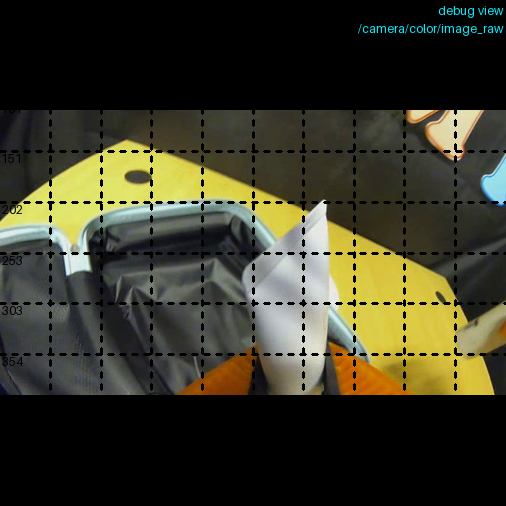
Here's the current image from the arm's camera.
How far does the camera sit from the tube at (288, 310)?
0.079 m.
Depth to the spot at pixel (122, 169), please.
0.406 m.
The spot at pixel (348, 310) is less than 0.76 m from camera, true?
Yep.
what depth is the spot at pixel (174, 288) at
0.290 m.
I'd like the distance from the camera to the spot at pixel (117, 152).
0.425 m.
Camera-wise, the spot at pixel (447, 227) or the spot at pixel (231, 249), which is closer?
The spot at pixel (231, 249).
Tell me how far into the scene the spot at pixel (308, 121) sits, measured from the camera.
0.371 m.
